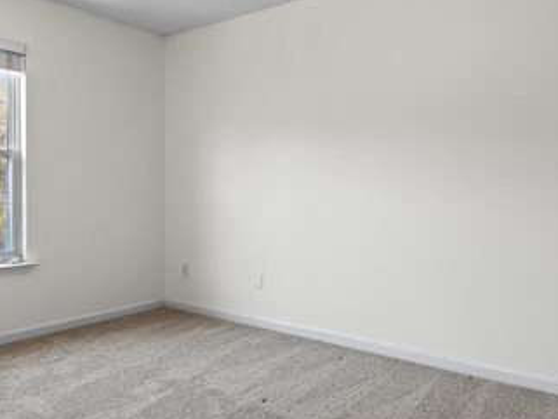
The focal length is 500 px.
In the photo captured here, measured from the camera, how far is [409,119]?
11.2ft

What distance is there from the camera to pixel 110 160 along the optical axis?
420 cm

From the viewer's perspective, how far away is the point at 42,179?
12.1 feet

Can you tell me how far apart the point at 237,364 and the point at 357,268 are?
108 cm

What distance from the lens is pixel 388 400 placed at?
280 cm

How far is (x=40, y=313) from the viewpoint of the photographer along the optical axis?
3720mm

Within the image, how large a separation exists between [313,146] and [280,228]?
2.31 ft

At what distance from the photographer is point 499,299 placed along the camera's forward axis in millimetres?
3135

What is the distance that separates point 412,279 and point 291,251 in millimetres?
972

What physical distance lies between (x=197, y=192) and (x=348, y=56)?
1.80 m

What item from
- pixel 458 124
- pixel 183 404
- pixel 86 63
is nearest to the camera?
pixel 183 404

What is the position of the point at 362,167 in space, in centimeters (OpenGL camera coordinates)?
(58, 30, -362)

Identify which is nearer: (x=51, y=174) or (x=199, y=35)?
(x=51, y=174)

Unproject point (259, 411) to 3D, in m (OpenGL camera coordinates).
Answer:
(-0.11, -1.04, -2.60)

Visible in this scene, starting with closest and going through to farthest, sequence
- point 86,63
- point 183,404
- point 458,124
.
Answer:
point 183,404 < point 458,124 < point 86,63

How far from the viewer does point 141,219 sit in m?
4.50

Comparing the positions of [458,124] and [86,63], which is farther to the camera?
[86,63]

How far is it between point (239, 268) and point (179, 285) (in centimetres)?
73

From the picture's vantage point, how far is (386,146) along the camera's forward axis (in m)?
3.52

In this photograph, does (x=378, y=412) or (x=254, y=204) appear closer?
(x=378, y=412)

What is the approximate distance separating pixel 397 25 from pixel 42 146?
8.97 feet

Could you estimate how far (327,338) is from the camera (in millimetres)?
3780

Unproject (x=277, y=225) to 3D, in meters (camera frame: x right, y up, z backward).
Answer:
(-0.03, -0.12, -4.05)
